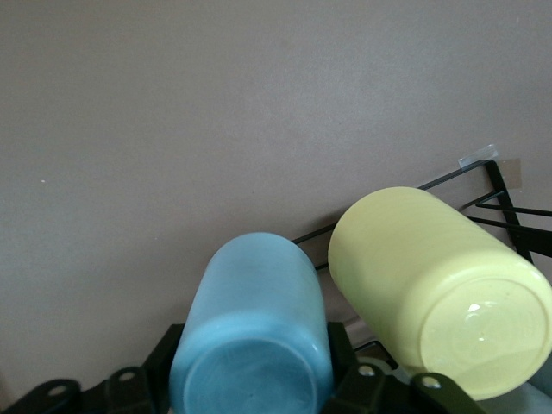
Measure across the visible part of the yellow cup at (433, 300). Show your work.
Real span: about 5.9 cm
Endpoints: (394, 357), (484, 230)
Span in the image = sqrt((484 - 394)^2 + (357 - 230)^2) = 156 px
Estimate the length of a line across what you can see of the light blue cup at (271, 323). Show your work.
Real span: about 5.3 cm
Endpoints: (186, 323), (324, 323)
Span in the image = 324 - 186 = 138 px
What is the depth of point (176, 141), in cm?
26.3
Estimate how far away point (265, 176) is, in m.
0.265
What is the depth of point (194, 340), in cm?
11.3
